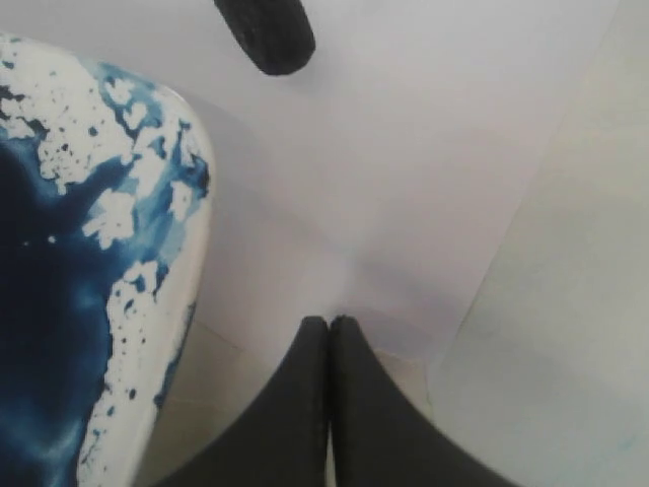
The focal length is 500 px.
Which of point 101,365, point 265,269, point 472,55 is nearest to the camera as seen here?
point 101,365

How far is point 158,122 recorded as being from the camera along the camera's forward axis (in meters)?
0.126

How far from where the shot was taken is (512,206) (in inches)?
5.80

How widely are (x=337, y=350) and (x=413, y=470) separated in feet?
0.121

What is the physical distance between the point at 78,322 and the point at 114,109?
2.16 inches

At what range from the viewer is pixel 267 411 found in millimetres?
77

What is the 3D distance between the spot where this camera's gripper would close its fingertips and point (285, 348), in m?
0.015

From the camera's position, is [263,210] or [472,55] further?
[472,55]

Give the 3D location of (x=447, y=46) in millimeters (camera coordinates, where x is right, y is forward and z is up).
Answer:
(43, 173, 60)

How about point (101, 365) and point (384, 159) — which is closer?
point (101, 365)

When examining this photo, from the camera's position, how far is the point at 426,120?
160 millimetres

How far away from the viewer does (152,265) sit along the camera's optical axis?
0.120 m

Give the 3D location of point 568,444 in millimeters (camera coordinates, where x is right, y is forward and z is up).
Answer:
(59, 121, -54)

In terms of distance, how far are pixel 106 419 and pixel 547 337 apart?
109 millimetres

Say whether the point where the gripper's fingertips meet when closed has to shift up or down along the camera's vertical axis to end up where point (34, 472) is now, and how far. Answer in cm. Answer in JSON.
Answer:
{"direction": "down", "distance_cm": 2.3}

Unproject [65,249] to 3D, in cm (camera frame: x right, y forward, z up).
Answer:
(-6.6, 12.9, -0.7)

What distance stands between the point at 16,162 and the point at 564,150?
16.0 cm

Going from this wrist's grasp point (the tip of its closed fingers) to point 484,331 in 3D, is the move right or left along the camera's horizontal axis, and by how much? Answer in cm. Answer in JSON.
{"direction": "right", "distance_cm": 4.1}

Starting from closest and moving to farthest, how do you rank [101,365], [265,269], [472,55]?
1. [101,365]
2. [265,269]
3. [472,55]

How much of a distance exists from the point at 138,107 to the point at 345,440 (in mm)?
97

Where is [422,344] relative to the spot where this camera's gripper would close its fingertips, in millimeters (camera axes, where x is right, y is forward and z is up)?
(24, 11, 0)

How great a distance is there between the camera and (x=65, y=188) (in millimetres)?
135

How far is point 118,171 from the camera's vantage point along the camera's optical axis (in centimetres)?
13.1

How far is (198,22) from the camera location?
0.581 feet

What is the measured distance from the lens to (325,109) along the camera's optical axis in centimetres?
16.2

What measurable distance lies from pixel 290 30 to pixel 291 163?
38 millimetres

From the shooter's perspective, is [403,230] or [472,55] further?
[472,55]
